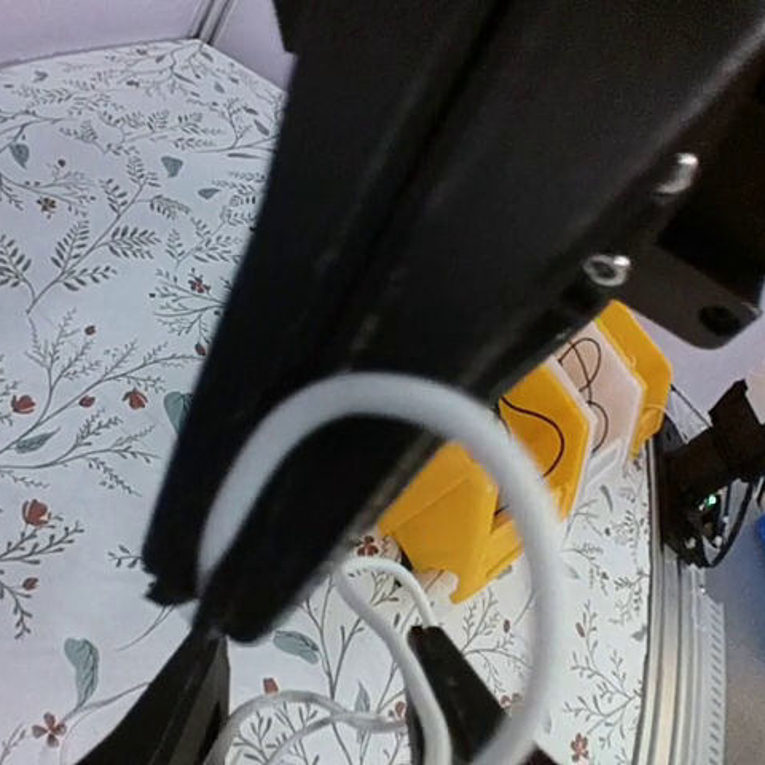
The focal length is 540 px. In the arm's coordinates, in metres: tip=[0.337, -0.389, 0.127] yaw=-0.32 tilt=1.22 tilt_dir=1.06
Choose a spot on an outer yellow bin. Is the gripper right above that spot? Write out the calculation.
Outer yellow bin: pixel (450, 525)
Going straight down, the gripper lands at: (166, 703)
Error right in the image ~ 0.108 m
Error up in the image ~ 0.083 m
Image right, in the arm's axes = (cos(yaw), sin(yaw)) = (cos(-0.32), sin(-0.32)) = (0.949, -0.315)
Image up, in the arm's axes = (-sin(yaw), cos(yaw)) = (0.315, 0.949)
Move = error right * image right + error up * image up = 0.108 * (0.949, -0.315) + 0.083 * (0.315, 0.949) = (0.129, 0.045) m
Target = tip + move = (0.337, -0.389) + (0.129, 0.045) = (0.466, -0.344) m
Length of the move = sqrt(0.129**2 + 0.045**2) = 0.137 m
Lined up (within 0.02 m)? 0.137 >= 0.02, so no
